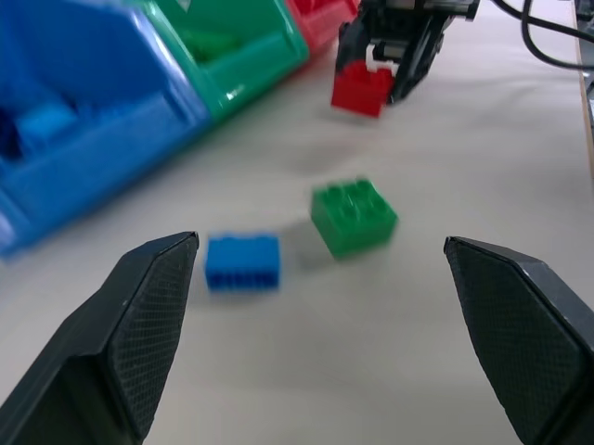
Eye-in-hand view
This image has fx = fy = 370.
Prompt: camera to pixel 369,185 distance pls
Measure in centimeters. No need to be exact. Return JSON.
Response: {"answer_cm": 19}

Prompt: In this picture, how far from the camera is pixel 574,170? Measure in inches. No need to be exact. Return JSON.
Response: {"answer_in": 9}

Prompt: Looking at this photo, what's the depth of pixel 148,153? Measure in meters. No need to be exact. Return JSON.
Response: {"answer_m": 0.18}

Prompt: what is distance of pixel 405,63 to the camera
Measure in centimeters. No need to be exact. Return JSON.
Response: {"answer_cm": 25}

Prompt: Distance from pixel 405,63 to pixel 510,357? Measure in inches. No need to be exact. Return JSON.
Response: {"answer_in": 9}

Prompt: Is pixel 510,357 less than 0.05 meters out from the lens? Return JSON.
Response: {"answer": false}

